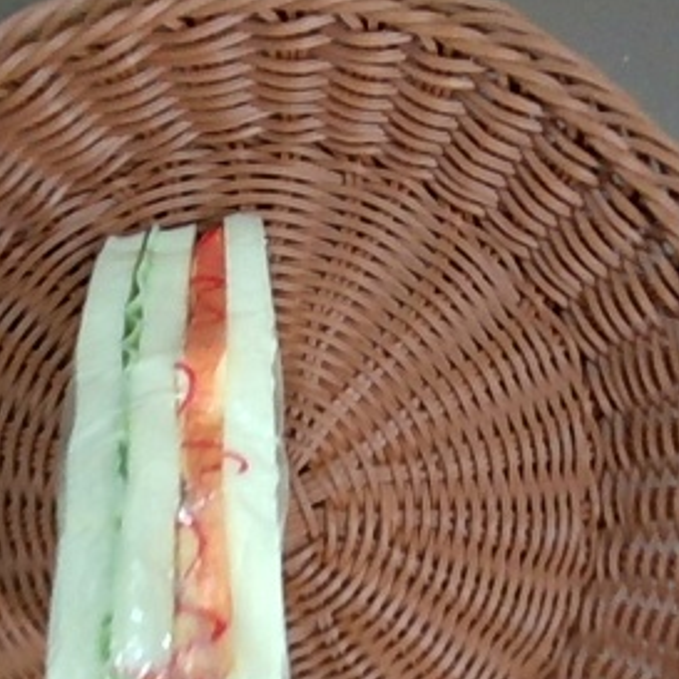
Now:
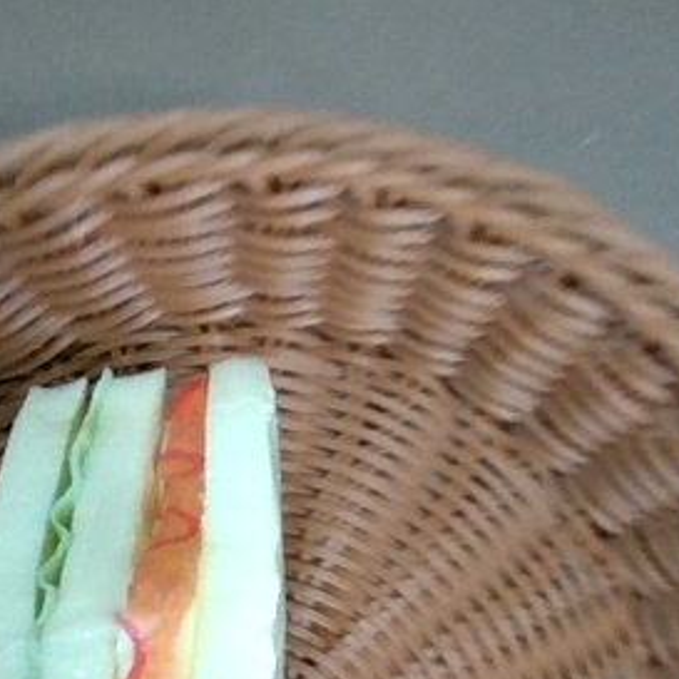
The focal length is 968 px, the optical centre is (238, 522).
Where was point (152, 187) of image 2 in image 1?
[188, 20]
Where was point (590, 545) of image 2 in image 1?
[546, 318]
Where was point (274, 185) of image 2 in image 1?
[282, 15]
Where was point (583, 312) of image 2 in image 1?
[527, 112]
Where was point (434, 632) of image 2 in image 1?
[417, 386]
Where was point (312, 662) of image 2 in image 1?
[321, 409]
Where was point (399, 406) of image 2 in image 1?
[389, 206]
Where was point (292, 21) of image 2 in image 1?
out of view
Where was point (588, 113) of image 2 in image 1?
out of view
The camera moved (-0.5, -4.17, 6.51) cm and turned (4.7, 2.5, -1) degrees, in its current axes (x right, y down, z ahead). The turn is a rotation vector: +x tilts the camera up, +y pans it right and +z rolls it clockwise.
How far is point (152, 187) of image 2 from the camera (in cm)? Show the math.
Same point in image 1: (188, 20)
Lens distortion: small
Corrected for the turn = (188, 20) rotated by (-4.7, -2.5, 1) degrees = (156, 114)
Shift in y = 114 - 187 = -73 px
Pixels from centre = 114 - 522 = -408 px
Depth = (focal length × move down - pixels from centre × move ahead) / shift = (968 × (-4.17) - (-408) × 6.51) / (-73) = (-4036.56 - (-2656.08)) / (-73) = -1380.48 / (-73) = 18.9 cm
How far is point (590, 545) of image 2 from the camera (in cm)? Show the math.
Same point in image 1: (546, 318)
Lens distortion: small
Corrected for the turn = (546, 318) rotated by (-4.7, -2.5, 1) degrees = (499, 407)
Shift in y = 407 - 545 = -138 px
Pixels from centre = 407 - 522 = -115 px
Depth = (focal length × move down - pixels from centre × move ahead) / shift = (968 × (-4.17) - (-115) × 6.51) / (-138) = (-4036.56 - (-748.65)) / (-138) = -3287.91 / (-138) = 23.8 cm
